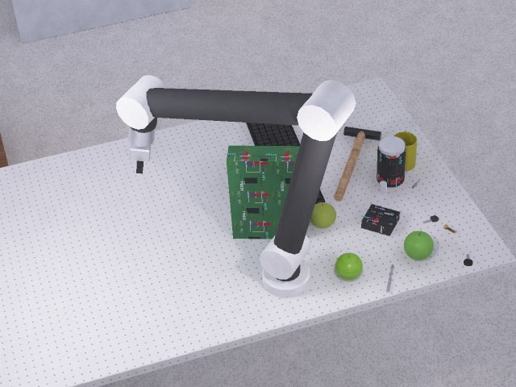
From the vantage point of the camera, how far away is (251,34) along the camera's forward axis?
493.9cm

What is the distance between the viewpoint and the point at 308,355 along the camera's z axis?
3.496 m

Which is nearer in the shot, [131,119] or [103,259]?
[131,119]

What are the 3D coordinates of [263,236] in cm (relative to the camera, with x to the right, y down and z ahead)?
(1.4, 11.8, 292.5)

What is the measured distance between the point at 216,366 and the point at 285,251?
92.2 cm

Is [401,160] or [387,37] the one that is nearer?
[401,160]

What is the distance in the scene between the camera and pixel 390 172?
302.1cm

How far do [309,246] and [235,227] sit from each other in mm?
257

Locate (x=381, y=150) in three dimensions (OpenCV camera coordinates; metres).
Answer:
(0.345, -0.120, 2.993)

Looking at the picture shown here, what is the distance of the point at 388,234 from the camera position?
2.914 meters

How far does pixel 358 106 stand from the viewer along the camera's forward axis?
3.363 m

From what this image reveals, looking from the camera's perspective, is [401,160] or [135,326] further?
[401,160]

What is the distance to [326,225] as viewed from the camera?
9.579ft

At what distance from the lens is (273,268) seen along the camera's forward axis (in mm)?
2722

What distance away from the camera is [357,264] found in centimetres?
276.4

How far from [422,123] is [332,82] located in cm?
207.6

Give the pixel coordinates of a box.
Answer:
(380,219)

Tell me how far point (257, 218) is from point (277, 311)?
28.3cm
